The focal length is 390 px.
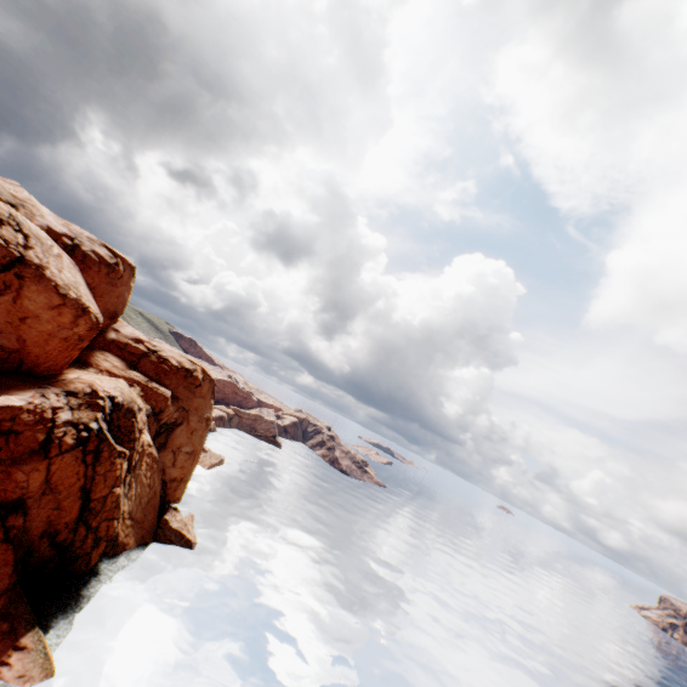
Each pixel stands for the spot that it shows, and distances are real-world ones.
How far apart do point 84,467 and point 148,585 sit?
14782 mm

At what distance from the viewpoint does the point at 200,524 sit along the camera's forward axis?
54.2 metres

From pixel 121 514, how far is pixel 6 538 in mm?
14222

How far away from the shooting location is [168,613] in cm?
3539

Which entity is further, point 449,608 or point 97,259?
point 449,608

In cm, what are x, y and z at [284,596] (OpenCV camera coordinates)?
(-735, 3131, 4757)

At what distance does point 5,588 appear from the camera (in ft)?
83.3

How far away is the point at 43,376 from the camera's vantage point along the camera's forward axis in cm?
3435

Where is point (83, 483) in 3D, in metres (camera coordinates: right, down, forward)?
(-22.04, 11.90, 32.04)

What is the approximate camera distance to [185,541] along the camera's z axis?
46.8m

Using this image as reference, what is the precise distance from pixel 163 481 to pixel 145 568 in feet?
46.0

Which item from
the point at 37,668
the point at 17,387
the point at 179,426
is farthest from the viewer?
the point at 179,426

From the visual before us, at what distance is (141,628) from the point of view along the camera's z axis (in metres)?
32.4

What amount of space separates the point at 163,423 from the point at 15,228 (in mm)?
27474

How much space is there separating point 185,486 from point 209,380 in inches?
635

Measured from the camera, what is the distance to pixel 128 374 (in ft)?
160

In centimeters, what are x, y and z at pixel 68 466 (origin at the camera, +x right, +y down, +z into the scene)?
(-2221, 998, 3055)

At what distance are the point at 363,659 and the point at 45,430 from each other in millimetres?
40814

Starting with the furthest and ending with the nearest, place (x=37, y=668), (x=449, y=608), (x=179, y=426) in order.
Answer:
(x=449, y=608)
(x=179, y=426)
(x=37, y=668)

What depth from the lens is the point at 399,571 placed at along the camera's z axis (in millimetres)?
75438

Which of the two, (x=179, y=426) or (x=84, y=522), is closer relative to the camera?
(x=84, y=522)

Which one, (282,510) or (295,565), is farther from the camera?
(282,510)

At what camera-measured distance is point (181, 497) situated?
2269 inches
